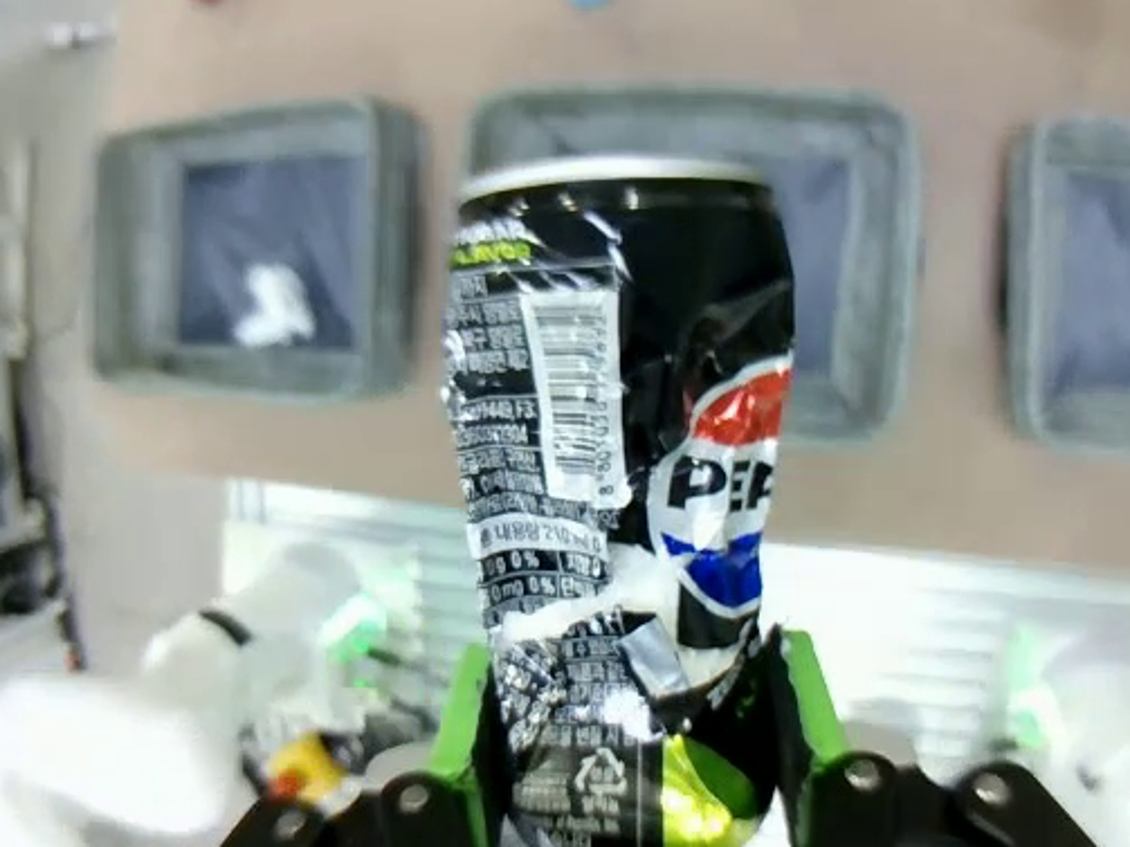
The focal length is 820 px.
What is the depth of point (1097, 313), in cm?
49.5
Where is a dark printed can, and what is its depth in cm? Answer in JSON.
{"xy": [623, 317], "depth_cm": 10.8}
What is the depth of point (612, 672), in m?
0.12
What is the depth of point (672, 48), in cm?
52.8
